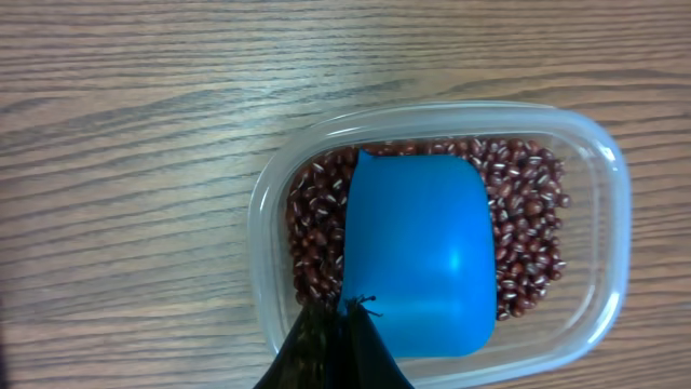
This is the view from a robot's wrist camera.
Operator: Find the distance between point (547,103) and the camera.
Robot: 0.215 m
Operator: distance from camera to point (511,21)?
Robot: 0.205 m
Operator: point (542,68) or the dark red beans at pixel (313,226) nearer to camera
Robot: the dark red beans at pixel (313,226)
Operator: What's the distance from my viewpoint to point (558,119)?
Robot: 0.136 m
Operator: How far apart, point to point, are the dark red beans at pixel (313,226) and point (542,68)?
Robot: 0.169 m
